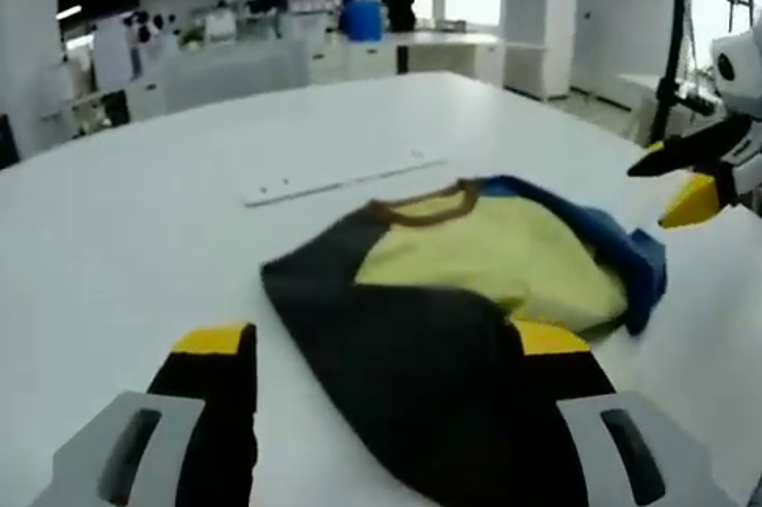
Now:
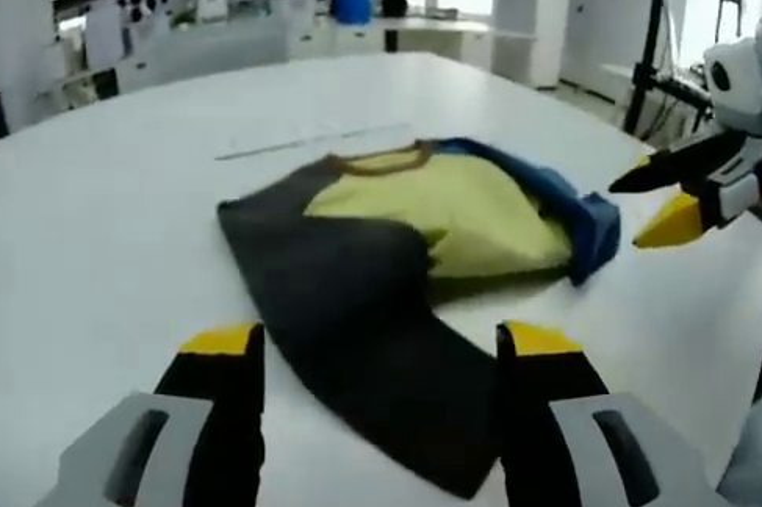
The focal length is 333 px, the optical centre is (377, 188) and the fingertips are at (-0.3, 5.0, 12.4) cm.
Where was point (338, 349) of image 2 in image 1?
[413, 428]
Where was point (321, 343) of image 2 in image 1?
[396, 425]
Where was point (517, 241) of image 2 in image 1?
[580, 299]
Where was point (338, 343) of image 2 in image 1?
[413, 423]
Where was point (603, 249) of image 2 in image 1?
[657, 295]
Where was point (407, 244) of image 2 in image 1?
[474, 314]
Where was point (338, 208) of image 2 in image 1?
[392, 270]
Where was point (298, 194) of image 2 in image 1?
[346, 253]
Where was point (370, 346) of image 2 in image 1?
[442, 420]
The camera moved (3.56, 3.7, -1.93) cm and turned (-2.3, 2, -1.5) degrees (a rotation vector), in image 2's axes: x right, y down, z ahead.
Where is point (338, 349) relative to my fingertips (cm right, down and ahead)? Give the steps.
Match in image 1: (413, 428)
Lens distortion: too large to triangulate
Depth by eye: about 17.8 cm
Right of the camera: about -2.3 cm
Down from the camera: about 9.4 cm
Offset = (right, down, depth) - fingertips = (-2.3, 9.4, 17.8) - (-0.3, 5.0, 12.4) = (-2.0, 4.4, 5.4) cm
Between the fingers? no
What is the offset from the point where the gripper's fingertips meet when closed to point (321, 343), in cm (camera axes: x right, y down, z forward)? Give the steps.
Match in image 1: (396, 425)
Lens distortion: too large to triangulate
Depth by eye: about 17.7 cm
Right of the camera: about -3.3 cm
Down from the camera: about 9.0 cm
Offset = (right, down, depth) - fingertips = (-3.3, 9.0, 17.7) - (-0.3, 5.0, 12.4) = (-3.0, 4.0, 5.3) cm
Between the fingers? no
